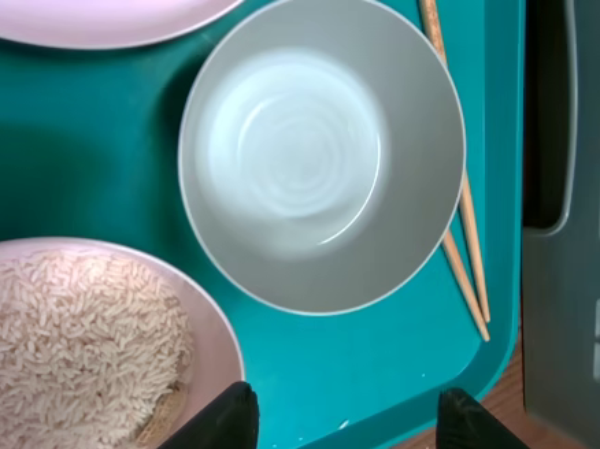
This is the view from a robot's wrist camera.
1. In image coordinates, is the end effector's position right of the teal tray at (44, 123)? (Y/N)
Y
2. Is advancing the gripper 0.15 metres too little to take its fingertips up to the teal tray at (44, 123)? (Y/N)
N
